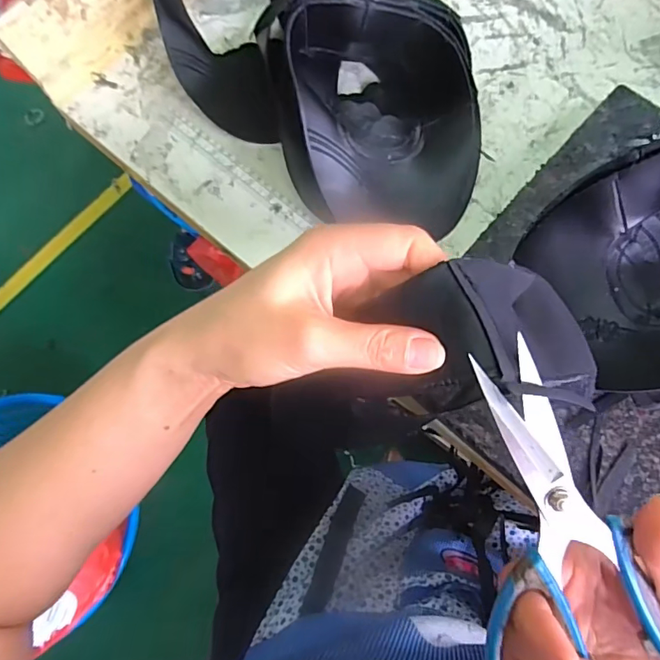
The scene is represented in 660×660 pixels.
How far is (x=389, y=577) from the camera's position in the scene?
1.446 feet

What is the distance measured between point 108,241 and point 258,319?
1.56 metres

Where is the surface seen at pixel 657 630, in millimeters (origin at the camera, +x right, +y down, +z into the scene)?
(146, 134, 189)

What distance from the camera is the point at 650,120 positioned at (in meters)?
0.42

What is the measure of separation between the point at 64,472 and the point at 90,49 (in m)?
0.48

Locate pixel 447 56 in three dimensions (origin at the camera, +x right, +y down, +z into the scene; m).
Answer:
(0.108, -0.244, 0.433)

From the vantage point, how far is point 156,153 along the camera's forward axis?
503mm

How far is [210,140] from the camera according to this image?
0.50 meters

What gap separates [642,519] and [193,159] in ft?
1.57

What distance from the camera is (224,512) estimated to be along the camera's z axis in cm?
57.2

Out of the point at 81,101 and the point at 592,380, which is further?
the point at 81,101

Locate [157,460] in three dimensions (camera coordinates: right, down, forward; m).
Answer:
(-0.091, 0.071, 0.262)

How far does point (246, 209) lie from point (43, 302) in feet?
4.50

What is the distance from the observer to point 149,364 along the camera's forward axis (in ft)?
0.76

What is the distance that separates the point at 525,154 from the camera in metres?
0.46

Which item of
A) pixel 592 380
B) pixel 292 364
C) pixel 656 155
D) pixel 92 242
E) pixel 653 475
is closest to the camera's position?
pixel 292 364

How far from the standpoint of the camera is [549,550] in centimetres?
19.5

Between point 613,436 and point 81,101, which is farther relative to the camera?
point 81,101

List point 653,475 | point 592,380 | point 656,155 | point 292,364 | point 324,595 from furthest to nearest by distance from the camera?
point 324,595 → point 653,475 → point 656,155 → point 592,380 → point 292,364

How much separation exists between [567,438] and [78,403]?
1.071ft

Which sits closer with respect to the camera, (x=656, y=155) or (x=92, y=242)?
(x=656, y=155)

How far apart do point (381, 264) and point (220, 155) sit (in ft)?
1.11

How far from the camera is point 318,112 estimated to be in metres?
0.40
